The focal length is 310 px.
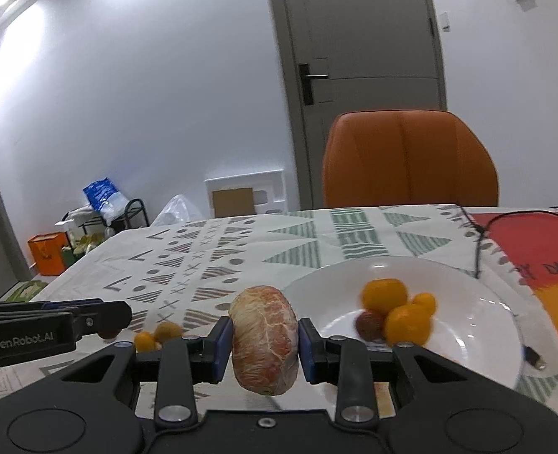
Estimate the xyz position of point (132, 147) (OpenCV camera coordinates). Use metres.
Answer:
(-0.917, -0.518, 1.773)

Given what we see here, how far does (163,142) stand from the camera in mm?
1748

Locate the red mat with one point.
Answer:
[543,240]

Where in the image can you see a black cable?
(480, 240)

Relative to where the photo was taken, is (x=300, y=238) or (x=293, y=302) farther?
(x=300, y=238)

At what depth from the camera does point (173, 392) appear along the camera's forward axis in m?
0.06

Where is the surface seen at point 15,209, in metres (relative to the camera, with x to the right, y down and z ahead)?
(-2.274, -0.207, 1.982)

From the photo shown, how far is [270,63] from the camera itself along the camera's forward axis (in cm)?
151.6

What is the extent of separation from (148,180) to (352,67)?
1390 millimetres

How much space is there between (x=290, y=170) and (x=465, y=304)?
1.55m

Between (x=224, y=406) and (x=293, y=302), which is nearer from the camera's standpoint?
(x=224, y=406)

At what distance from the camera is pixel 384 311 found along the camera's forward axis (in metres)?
0.24

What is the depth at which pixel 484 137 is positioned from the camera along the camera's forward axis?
1130 millimetres

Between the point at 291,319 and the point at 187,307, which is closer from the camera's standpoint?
the point at 291,319

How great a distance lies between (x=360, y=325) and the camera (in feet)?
0.79

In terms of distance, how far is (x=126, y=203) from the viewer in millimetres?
1831

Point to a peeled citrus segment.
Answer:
(265, 339)

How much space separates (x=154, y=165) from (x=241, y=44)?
2.948 feet

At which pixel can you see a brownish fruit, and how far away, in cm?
(370,324), 23.5 cm

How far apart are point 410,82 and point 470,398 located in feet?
5.79

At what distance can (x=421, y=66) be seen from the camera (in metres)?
1.41
